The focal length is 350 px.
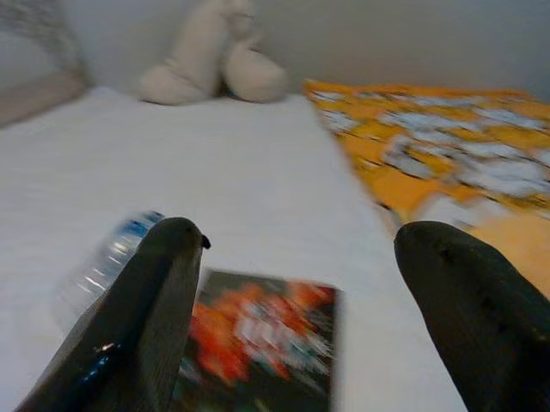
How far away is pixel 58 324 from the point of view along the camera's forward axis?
1.038ft

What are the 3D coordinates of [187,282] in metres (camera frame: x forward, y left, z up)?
(0.089, 0.022, -0.020)

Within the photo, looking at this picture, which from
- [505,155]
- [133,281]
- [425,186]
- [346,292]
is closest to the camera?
[133,281]

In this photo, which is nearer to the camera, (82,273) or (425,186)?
(82,273)

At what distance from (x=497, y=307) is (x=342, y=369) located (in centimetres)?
24.3

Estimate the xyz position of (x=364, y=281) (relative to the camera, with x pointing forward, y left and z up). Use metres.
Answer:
(0.367, -0.095, -0.084)

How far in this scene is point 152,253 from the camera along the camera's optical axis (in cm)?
7.9

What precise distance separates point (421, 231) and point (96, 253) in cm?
40.3

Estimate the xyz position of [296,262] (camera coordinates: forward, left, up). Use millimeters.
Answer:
(396, -26, -68)

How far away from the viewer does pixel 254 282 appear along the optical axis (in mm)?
351

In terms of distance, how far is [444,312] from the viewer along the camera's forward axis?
80mm

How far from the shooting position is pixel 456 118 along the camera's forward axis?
911 mm

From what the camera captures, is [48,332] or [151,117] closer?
[48,332]

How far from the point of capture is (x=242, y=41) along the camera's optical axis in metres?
1.04

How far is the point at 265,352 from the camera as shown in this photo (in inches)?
11.08

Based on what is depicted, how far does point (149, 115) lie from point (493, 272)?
3.165ft

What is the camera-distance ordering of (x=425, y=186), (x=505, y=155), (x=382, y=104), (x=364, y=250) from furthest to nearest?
(x=382, y=104) → (x=505, y=155) → (x=425, y=186) → (x=364, y=250)

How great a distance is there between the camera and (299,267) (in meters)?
0.39

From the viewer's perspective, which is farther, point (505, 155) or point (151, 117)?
point (151, 117)

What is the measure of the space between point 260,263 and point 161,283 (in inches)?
12.94

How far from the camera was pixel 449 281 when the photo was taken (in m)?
0.08

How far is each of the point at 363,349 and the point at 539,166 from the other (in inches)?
22.03

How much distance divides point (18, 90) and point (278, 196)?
2.629ft
